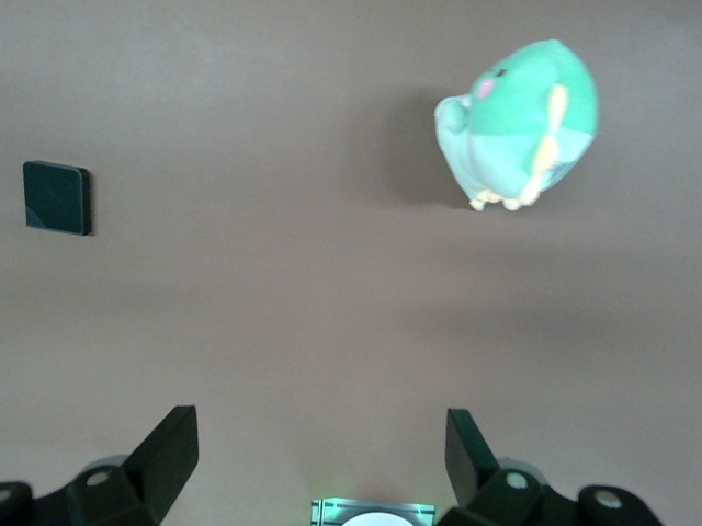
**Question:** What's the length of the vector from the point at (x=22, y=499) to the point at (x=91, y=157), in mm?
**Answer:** 520 mm

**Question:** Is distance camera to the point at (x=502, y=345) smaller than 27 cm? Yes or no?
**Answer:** No

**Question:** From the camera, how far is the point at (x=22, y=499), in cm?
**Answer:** 10.0 cm

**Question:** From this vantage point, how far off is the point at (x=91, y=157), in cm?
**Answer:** 51.8 cm

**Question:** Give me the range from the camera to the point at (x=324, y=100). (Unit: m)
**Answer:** 0.496 m

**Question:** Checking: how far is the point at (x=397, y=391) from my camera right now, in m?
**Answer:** 0.602 m

